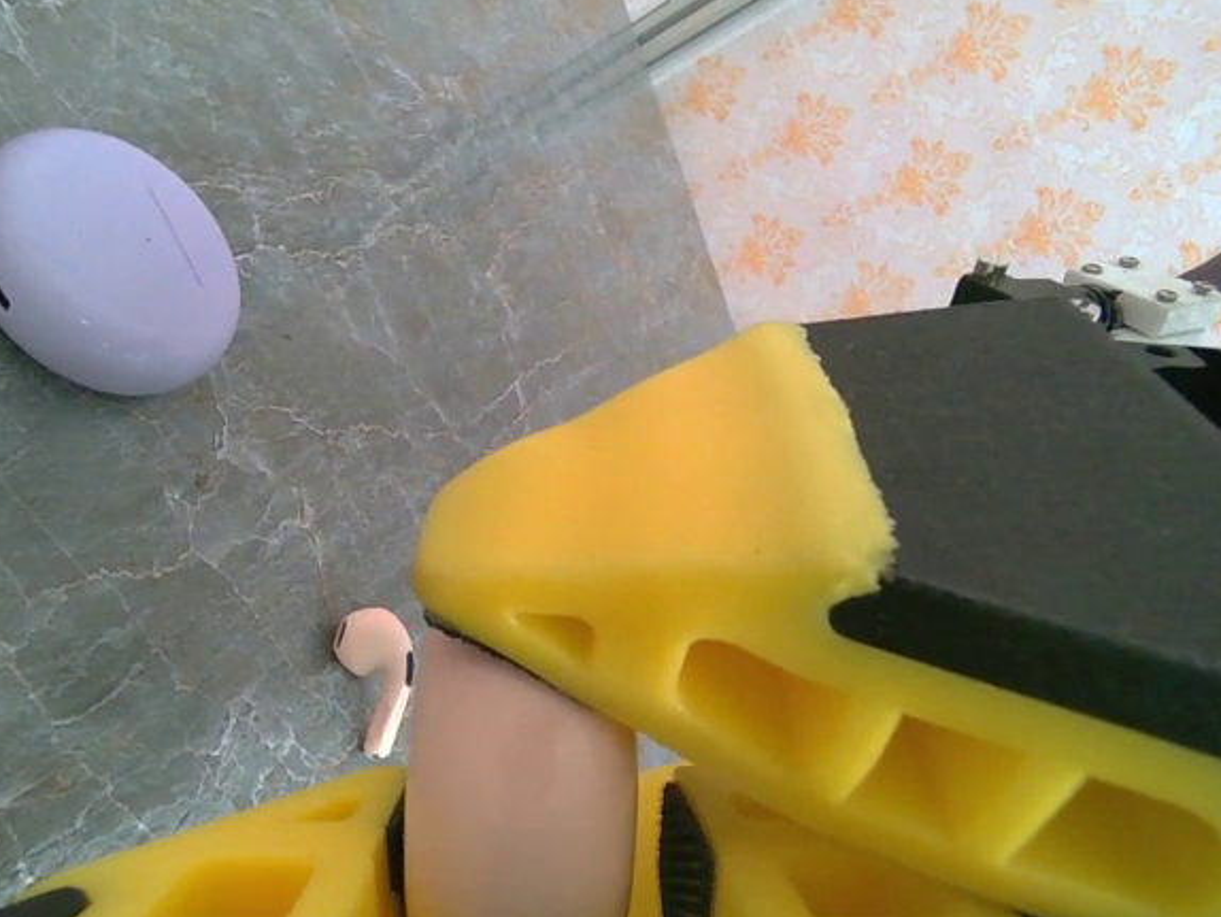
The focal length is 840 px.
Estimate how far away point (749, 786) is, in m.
0.065
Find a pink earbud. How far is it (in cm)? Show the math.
Location: (375, 641)
Edges: (362, 609), (397, 729)
Size in pixels = sqrt((397 - 362)^2 + (729 - 609)^2) = 125 px
Actual size: about 2.8 cm
Depth = focal length * actual size / size in pixels = 840 * 2.8 / 125 = 18.8 cm
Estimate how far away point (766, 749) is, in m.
0.063
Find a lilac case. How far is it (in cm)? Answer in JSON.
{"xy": [98, 260], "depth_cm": 14.2}
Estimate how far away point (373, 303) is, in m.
0.242
